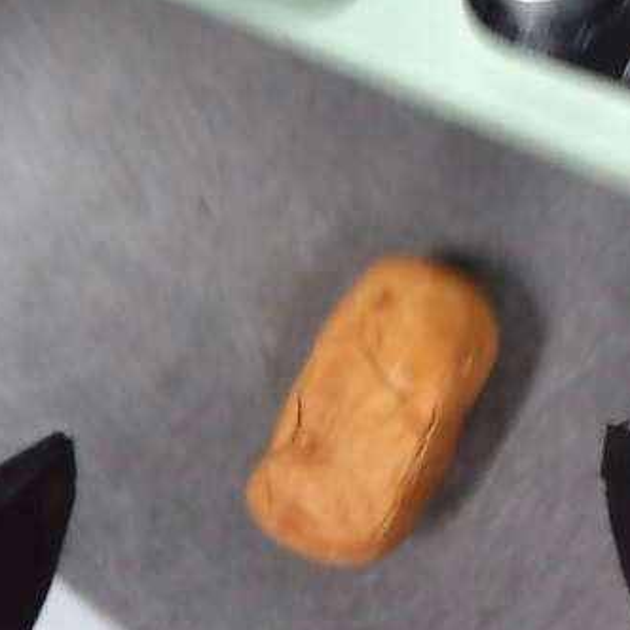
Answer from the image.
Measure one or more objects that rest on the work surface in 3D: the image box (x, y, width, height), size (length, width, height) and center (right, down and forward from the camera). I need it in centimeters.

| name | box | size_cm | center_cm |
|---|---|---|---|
| orange bread roll toy | [247, 258, 252, 307] | [8.7, 4.4, 4.8] | [2.3, 2.7, 25.4] |

